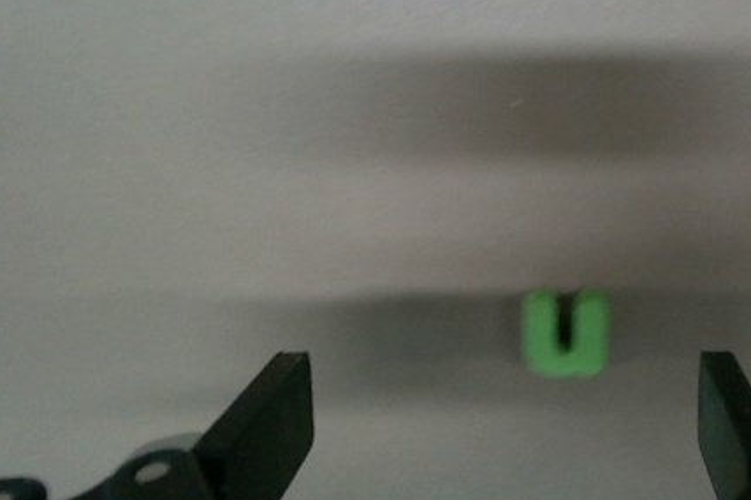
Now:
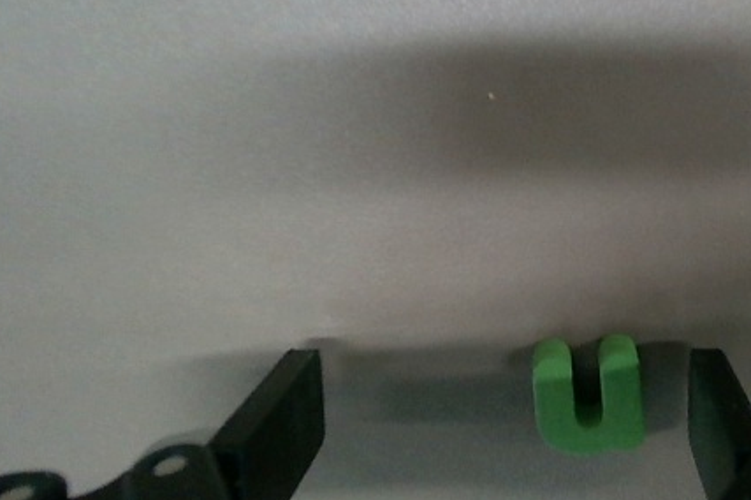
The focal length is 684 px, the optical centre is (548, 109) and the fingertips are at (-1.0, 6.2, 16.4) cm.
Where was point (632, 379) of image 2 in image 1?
[603, 322]
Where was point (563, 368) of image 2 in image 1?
[549, 312]
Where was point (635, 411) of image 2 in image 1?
[604, 346]
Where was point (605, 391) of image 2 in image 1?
[580, 330]
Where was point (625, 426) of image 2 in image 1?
[594, 358]
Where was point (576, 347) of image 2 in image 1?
[560, 295]
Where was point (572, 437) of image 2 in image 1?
[552, 363]
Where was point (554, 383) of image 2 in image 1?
[542, 321]
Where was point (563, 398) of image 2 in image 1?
[548, 333]
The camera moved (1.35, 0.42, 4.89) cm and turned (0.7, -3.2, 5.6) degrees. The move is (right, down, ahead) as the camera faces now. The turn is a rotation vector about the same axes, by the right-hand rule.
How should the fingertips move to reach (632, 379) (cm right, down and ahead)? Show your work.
In image 1: (603, 322)
Lens distortion: small
Without the rotation = (603, 322) rotated by (-0.7, 3.2, -5.6) degrees = (663, 324)
Shift in y = 324 - 379 = -55 px
Pixels from centre = 324 - 109 = 215 px
Depth = (focal length * move down - pixels from centre * move ahead) / shift = (684 * 0.42 - 215 * 4.89) / (-55) = (287.28 - 1051.35) / (-55) = -764.07 / (-55) = 13.9 cm
Right of the camera = (x - centre x) * depth / focal length = (632 - 548) * 13.9 / 684 = 1.7 cm
Down from the camera = (y - centre y) * depth / focal length = (379 - 109) * 13.9 / 684 = 5.5 cm
Offset = (right, down, depth) - fingertips = (1.7, 5.5, 13.9) - (-1.0, 6.2, 16.4) = (2.7, -0.7, -2.5) cm
Between the fingers? maybe
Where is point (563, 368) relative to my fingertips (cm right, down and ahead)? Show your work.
In image 1: (549, 312)
Lens distortion: small
Without the rotation = (549, 312) rotated by (-0.7, 3.2, -5.6) degrees = (608, 319)
Shift in y = 319 - 368 = -49 px
Pixels from centre = 319 - 109 = 210 px
Depth = (focal length * move down - pixels from centre * move ahead) / shift = (684 * 0.42 - 210 * 4.89) / (-49) = (287.28 - 1026.9) / (-49) = -739.62 / (-49) = 15.1 cm
Right of the camera = (x - centre x) * depth / focal length = (563 - 548) * 15.1 / 684 = 0.3 cm
Down from the camera = (y - centre y) * depth / focal length = (368 - 109) * 15.1 / 684 = 5.7 cm
Offset = (right, down, depth) - fingertips = (0.3, 5.7, 15.1) - (-1.0, 6.2, 16.4) = (1.3, -0.5, -1.3) cm
Between the fingers? yes
